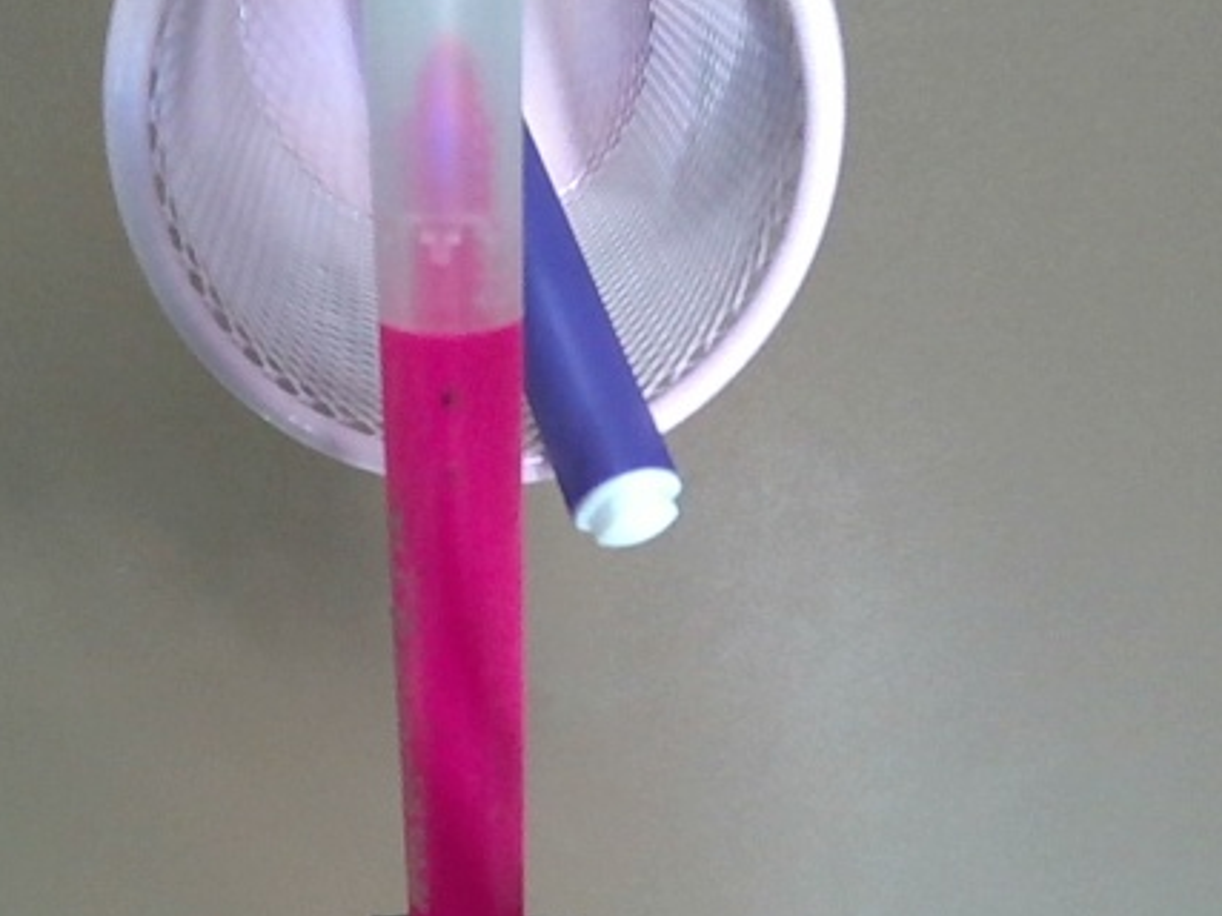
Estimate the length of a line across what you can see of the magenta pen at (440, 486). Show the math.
Real span ≈ 1.4 cm
Edge pixels: (386, 486), (518, 486)
Span in pixels = 518 - 386 = 132 px
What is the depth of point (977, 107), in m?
0.237
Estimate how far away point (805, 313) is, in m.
0.260
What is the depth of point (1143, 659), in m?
0.349
